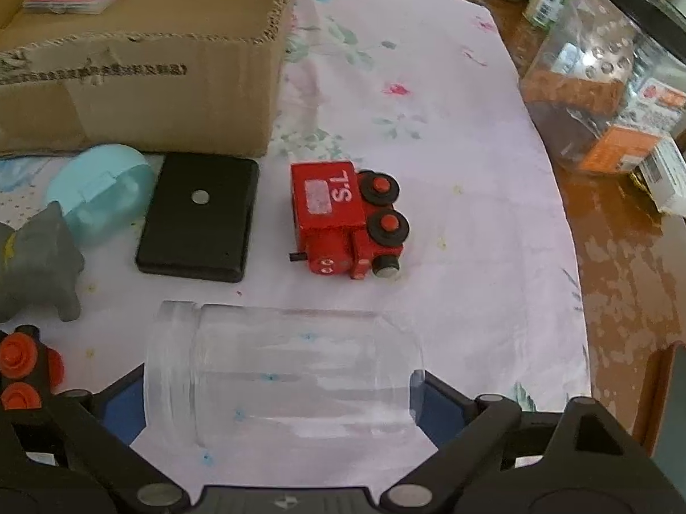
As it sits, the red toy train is 3cm tall.
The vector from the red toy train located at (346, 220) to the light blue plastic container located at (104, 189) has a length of 11cm.
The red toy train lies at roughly 18cm from the camera.
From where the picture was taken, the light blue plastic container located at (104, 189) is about 18cm away.
